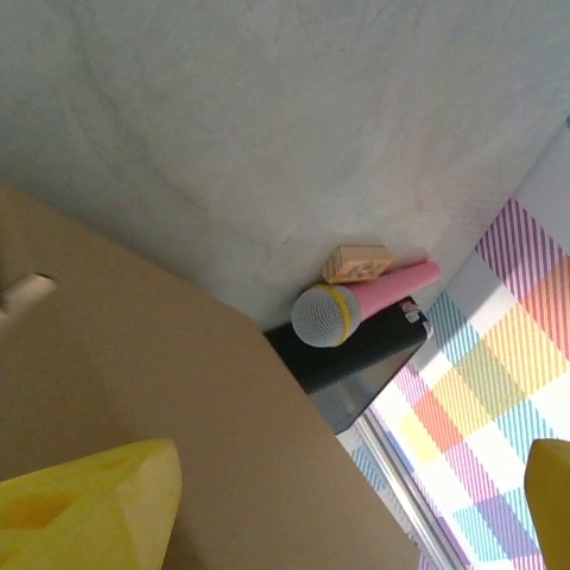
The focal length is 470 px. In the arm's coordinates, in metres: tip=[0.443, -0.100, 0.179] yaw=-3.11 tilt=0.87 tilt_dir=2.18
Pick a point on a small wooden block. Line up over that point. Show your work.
Small wooden block: at (352, 264)
Spot straight below the gripper: (80, 23)
Gap right in the image ≈ 0.087 m
Gap up in the image ≈ -0.228 m
Image right, in the arm's axes = (cos(yaw), sin(yaw)) = (cos(-3.11), sin(-3.11)) = (-1.000, -0.032)
Image up, in the arm's axes = (-sin(yaw), cos(yaw)) = (0.032, -1.000)
Move = gap right × image right + gap up × image up = 0.087 × (-1.000, -0.032) + (-0.228) × (0.032, -1.000) = (-0.094, 0.225) m
Goal = tip + move = (0.443, -0.100) + (-0.094, 0.225) = (0.349, 0.125) m
Distance to move = √((-0.094)² + 0.225²) = 0.244 m
Lined up already (within 0.02 m)? 0.244 ≥ 0.02, so no
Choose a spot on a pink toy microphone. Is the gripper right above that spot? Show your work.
Pink toy microphone: at (328, 311)
Spot straight below the gripper: (80, 23)
Gap right in the image ≈ 0.052 m
Gap up in the image ≈ -0.242 m
Image right, in the arm's axes = (cos(yaw), sin(yaw)) = (cos(-3.11), sin(-3.11)) = (-1.000, -0.032)
Image up, in the arm's axes = (-sin(yaw), cos(yaw)) = (0.032, -1.000)
Move = gap right × image right + gap up × image up = 0.052 × (-1.000, -0.032) + (-0.242) × (0.032, -1.000) = (-0.060, 0.240) m
Goal = tip + move = (0.443, -0.100) + (-0.060, 0.240) = (0.383, 0.140) m
Distance to move = √((-0.060)² + 0.240²) = 0.247 m
Lined up (within 0.02 m)? 0.247 ≥ 0.02, so no
